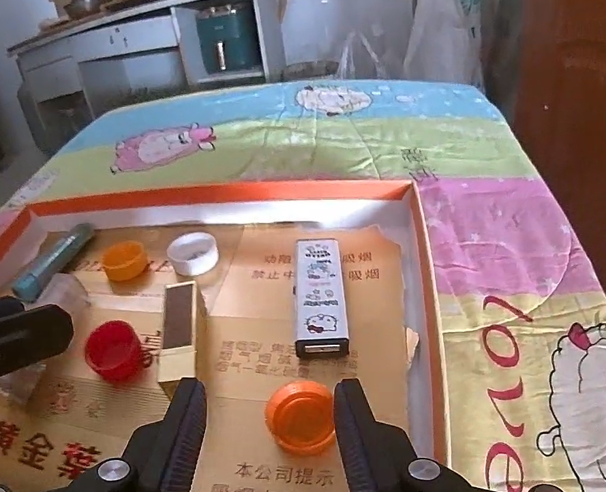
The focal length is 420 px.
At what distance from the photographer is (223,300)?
8.92 inches

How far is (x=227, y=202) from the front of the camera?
274mm

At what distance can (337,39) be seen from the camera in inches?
70.89

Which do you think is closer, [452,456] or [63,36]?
[452,456]

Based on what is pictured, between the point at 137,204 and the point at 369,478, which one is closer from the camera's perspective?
the point at 369,478

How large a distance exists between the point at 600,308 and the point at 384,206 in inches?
5.92

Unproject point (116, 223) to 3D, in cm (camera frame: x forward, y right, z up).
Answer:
(29.4, -13.9, 1.8)

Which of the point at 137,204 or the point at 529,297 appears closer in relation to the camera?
the point at 529,297

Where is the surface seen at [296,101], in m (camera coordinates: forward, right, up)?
(0.471, -0.006, 0.168)

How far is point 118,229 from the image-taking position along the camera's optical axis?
0.972 ft

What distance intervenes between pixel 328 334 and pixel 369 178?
0.172 meters

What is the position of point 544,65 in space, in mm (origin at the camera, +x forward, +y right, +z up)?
(696, 493, 374)

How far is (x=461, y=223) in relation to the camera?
0.270 meters

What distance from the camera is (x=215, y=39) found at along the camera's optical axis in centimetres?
153.6

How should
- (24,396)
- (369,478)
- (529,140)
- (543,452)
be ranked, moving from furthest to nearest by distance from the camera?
(529,140) > (24,396) > (543,452) > (369,478)

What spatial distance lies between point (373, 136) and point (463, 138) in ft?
0.284

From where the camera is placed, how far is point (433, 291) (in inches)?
7.08

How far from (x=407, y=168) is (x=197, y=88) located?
1513 millimetres

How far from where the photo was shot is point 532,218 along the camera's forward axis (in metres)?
0.270

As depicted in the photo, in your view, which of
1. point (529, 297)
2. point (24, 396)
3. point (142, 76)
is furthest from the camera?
point (142, 76)

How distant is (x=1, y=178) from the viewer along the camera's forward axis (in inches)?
83.54

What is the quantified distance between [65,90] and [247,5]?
91.2 cm

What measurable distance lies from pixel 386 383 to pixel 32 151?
9.541 ft
